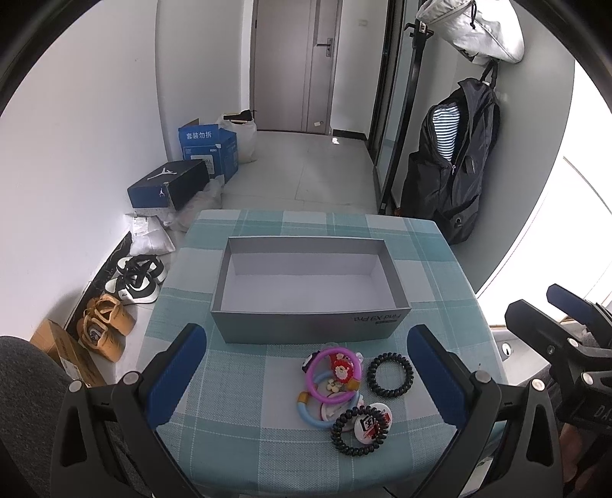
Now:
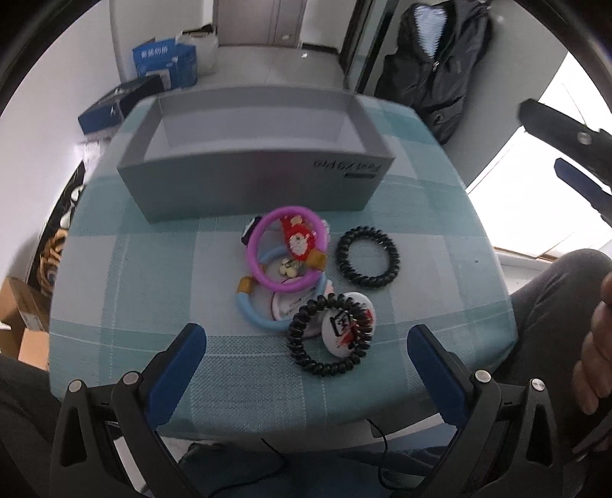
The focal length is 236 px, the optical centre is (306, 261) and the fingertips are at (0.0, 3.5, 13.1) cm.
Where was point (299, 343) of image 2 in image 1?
[339, 435]
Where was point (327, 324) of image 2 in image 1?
[358, 424]
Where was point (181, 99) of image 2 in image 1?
[247, 241]
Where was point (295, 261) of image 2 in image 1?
[338, 382]
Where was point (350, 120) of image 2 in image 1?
[381, 264]
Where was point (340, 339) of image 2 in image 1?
[366, 432]
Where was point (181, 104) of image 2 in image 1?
[247, 245]
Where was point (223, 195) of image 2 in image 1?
[287, 334]
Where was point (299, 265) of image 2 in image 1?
[341, 385]
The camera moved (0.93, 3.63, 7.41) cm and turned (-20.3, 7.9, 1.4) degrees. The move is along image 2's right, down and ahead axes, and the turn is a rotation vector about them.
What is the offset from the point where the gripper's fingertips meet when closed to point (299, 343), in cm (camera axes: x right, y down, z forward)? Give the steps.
In image 1: (339, 435)
Lens distortion: too large to triangulate
Depth by eye: about 13.1 cm
Right of the camera = (x - centre x) * depth / focal length = (299 - 306) * 13.1 / 236 = -0.4 cm
Down from the camera = (y - centre y) * depth / focal length = (343 - 261) * 13.1 / 236 = 4.6 cm
Offset = (right, down, depth) - fingertips = (-0.4, 4.6, 13.1) - (0.0, 3.5, 13.1) = (-0.4, 1.1, 0.0) cm
If I closed now, would that point be between the fingertips? maybe
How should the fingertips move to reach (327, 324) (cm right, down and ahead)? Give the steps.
In image 1: (358, 424)
Lens distortion: too large to triangulate
Depth by eye: about 13.7 cm
Right of the camera: about 1.3 cm
Down from the camera: about 3.8 cm
Offset = (right, down, depth) - fingertips = (1.3, 3.8, 13.7) - (0.0, 3.5, 13.1) = (1.3, 0.3, 0.6) cm
If I closed now, would that point be between the fingertips? maybe
